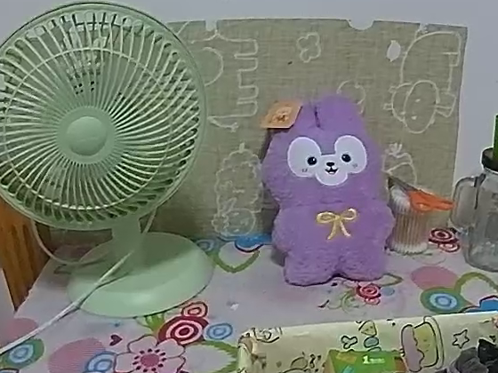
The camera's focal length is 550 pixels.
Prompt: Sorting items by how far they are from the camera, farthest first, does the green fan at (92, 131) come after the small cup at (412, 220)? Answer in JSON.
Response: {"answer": "yes"}

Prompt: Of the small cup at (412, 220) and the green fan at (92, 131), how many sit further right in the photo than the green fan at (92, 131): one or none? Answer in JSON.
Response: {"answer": "one"}

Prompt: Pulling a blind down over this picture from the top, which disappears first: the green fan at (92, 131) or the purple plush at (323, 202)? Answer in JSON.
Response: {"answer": "the green fan"}

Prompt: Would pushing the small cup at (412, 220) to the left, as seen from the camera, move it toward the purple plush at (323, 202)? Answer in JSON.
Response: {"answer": "yes"}

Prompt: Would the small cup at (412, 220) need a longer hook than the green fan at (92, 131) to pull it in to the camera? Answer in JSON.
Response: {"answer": "yes"}

